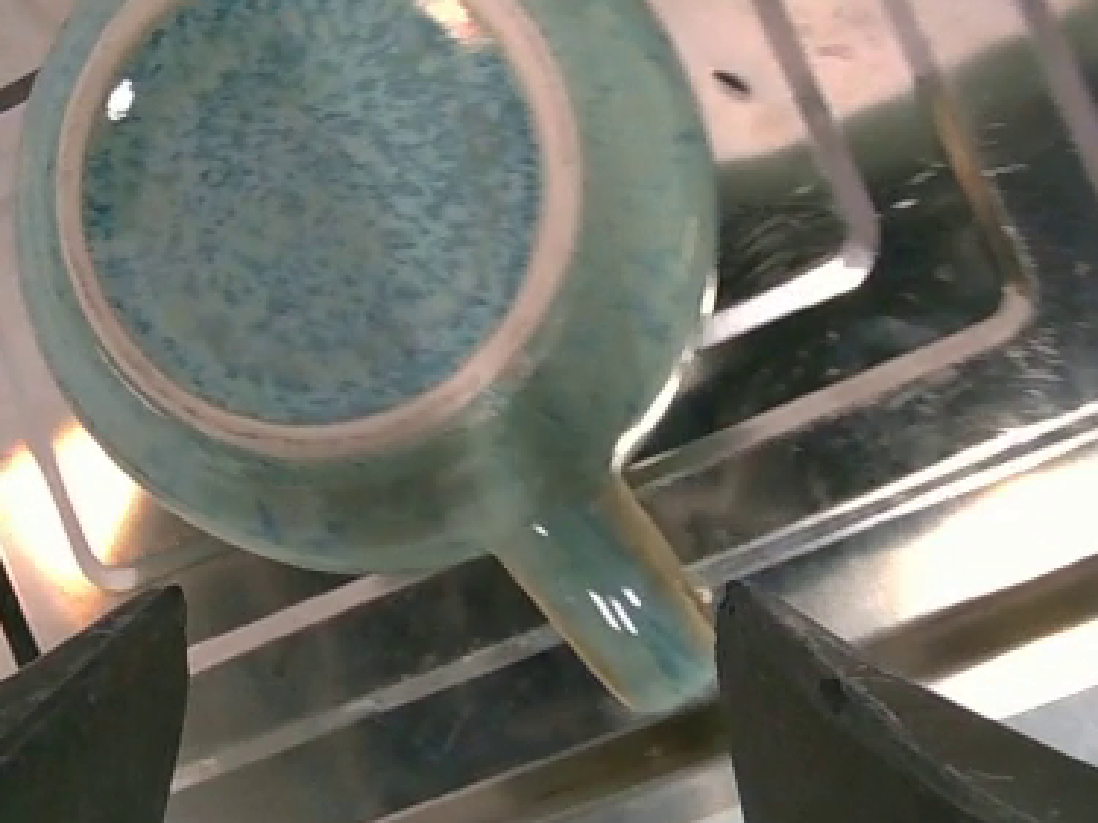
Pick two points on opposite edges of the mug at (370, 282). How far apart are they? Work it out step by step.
Actual size ≈ 9.9 cm
Endpoints: (21, 280), (712, 285)
Size in the image = √((712 − 21)² + (285 − 280)²) = 691 px
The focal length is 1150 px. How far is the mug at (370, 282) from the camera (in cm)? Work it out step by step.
Depth = focal length × actual size / size in the image = 1150 × 9.9 / 691 = 16.5 cm
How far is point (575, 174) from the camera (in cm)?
14.8
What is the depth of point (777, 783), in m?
0.121
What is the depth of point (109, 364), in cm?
16.0
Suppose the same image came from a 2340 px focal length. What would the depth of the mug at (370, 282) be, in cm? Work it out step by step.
Depth = focal length × actual size / size in the image = 2340 × 9.9 / 691 = 33.5 cm
